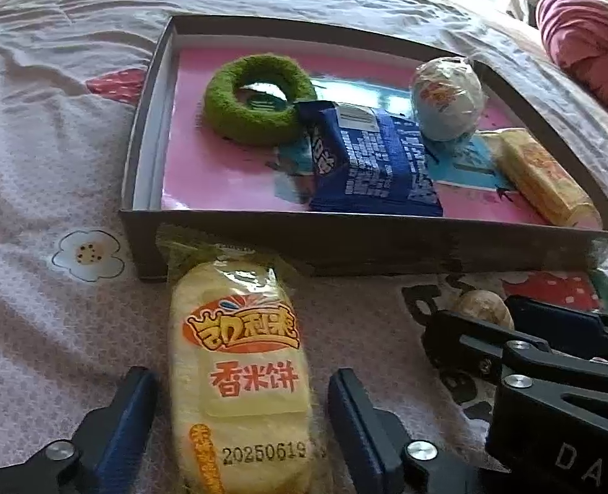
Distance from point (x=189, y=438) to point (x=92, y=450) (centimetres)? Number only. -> 2.3
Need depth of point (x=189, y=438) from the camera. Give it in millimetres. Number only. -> 77
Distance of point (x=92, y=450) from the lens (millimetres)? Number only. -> 64
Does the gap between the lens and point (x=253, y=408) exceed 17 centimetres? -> nope
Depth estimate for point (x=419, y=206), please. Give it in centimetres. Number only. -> 17.7
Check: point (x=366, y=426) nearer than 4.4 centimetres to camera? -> nope
